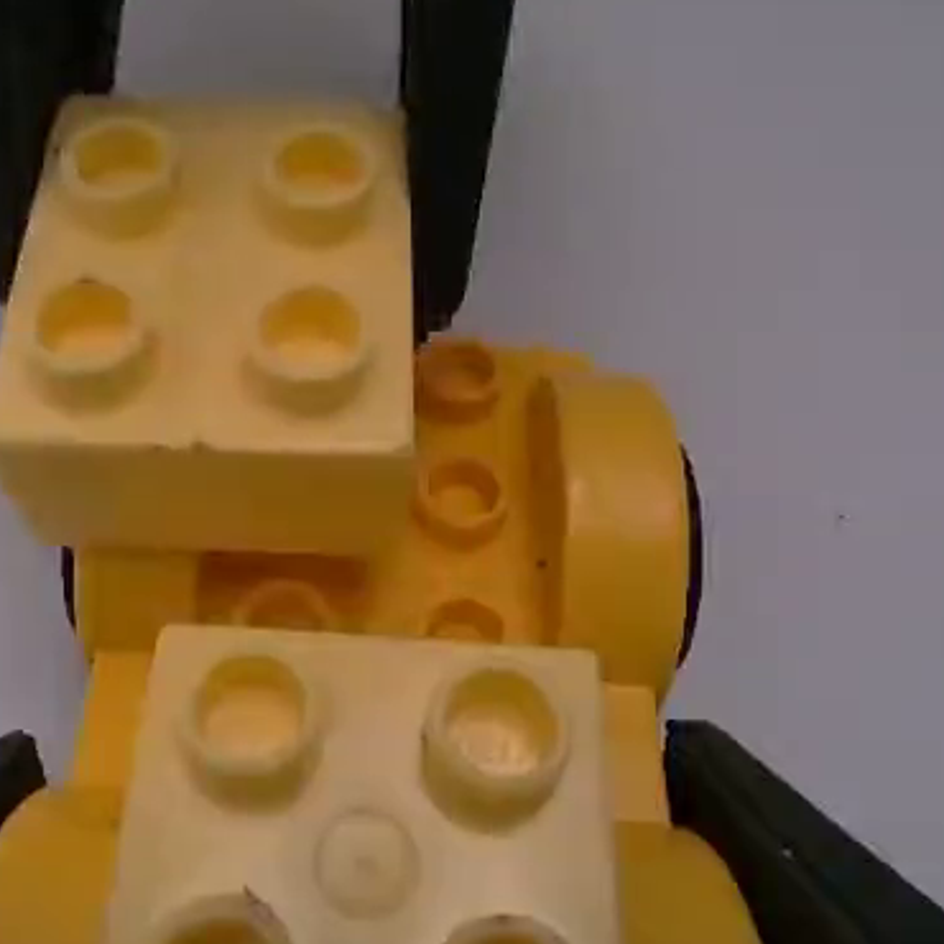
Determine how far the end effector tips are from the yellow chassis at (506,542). 27 millimetres
